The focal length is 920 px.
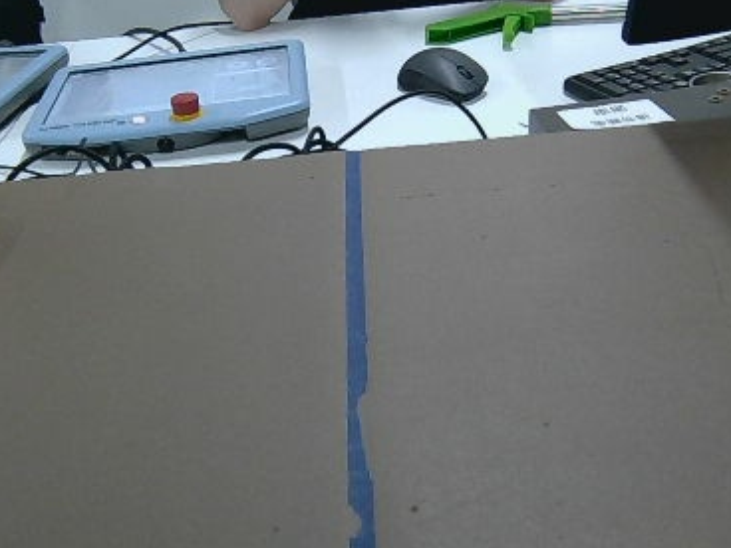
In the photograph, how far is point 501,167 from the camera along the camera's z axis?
60.8cm

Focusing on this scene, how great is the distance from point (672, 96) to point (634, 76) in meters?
0.17

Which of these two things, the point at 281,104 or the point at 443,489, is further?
the point at 281,104

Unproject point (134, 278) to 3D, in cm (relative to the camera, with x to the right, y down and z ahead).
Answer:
(-13.4, 0.3, 52.6)

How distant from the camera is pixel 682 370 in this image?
16.63 inches

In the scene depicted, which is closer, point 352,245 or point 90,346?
point 90,346

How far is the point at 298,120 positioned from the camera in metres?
0.94

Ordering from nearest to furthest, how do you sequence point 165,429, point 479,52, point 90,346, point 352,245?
point 165,429 < point 90,346 < point 352,245 < point 479,52

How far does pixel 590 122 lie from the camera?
0.74 m

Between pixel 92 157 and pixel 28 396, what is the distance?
0.51 m

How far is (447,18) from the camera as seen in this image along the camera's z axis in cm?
122.3

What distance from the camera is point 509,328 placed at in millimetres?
459

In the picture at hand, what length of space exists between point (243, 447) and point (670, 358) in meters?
0.20

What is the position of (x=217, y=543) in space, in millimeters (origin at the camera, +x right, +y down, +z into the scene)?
(-57, 104, 353)

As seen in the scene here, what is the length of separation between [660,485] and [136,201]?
1.273ft

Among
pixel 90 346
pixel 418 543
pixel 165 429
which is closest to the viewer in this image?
pixel 418 543

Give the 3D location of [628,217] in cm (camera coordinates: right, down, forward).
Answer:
(15.3, -3.3, 54.3)

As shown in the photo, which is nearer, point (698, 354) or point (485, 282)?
point (698, 354)

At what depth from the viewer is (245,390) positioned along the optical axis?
0.43m

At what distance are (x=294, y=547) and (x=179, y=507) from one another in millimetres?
54

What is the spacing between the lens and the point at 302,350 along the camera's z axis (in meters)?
0.46

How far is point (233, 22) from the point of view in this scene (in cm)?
126.5

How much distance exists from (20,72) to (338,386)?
81.4 cm
